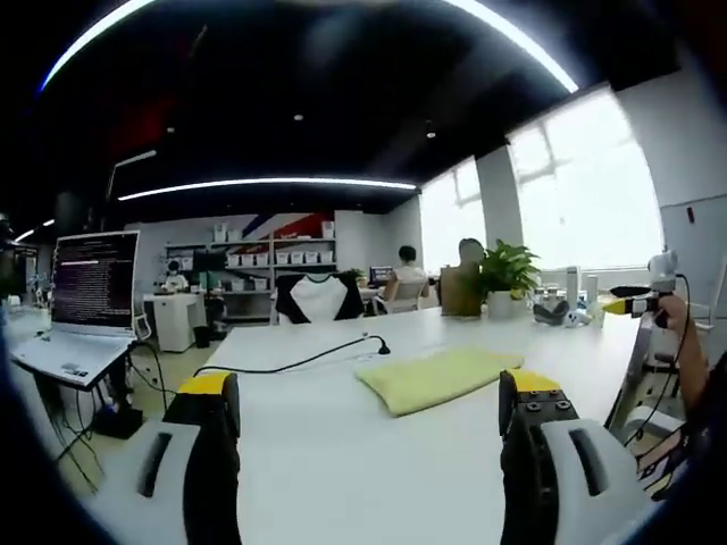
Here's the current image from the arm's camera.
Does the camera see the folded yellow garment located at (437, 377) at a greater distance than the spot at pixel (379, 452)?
Yes.
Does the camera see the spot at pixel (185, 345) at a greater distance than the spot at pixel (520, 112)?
Yes.
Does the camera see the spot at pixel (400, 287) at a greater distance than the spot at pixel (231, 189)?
No.
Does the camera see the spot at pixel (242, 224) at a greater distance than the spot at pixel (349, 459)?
Yes.
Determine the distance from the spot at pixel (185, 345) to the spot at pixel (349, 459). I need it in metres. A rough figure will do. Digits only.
3.5
